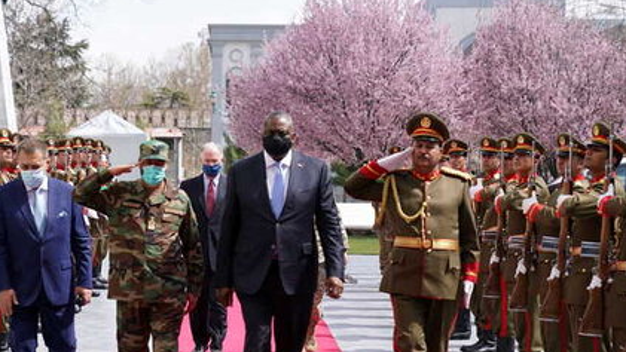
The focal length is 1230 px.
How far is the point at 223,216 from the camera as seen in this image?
8.45 m

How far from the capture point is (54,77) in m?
57.5

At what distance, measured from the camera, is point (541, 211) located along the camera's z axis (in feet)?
32.9

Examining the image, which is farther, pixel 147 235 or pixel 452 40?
pixel 452 40

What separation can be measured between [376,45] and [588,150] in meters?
30.3

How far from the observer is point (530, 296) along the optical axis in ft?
34.9

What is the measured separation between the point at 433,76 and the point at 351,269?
14573 millimetres

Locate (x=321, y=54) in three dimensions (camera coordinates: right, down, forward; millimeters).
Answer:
(286, -3938, 39810)

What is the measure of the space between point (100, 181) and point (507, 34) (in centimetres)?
3471

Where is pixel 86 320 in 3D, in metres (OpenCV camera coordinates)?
(-2.95, 1.88, 15.93)

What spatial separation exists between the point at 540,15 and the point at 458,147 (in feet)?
92.9

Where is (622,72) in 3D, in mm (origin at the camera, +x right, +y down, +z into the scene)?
(9366, -3153, 37752)

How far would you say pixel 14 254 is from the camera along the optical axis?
8901 mm

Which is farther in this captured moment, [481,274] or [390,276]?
[481,274]

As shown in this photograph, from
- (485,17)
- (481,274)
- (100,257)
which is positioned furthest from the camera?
(485,17)

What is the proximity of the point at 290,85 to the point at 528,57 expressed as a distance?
7894 mm

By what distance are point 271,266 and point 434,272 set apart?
44.0 inches

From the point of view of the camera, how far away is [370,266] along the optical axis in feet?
86.3

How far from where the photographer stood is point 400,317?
27.8 feet

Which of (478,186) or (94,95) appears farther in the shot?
(94,95)

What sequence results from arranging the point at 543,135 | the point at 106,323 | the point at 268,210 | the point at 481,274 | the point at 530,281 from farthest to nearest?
the point at 543,135 → the point at 106,323 → the point at 481,274 → the point at 530,281 → the point at 268,210

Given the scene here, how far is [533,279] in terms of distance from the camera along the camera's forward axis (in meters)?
10.5

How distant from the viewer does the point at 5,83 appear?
93.4 feet
